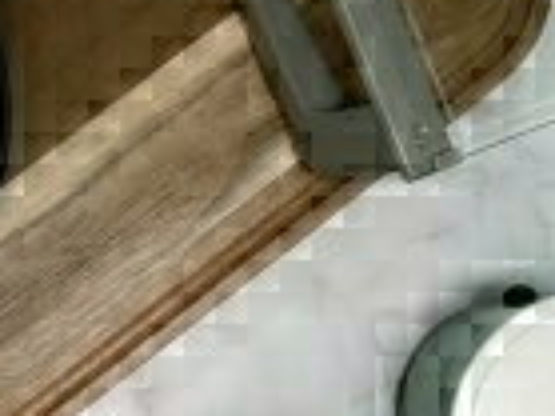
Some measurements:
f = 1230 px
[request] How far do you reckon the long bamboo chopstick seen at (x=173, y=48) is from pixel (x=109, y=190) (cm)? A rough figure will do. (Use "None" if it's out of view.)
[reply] None
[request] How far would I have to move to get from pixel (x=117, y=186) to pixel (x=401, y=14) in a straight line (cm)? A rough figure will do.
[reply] 13 cm
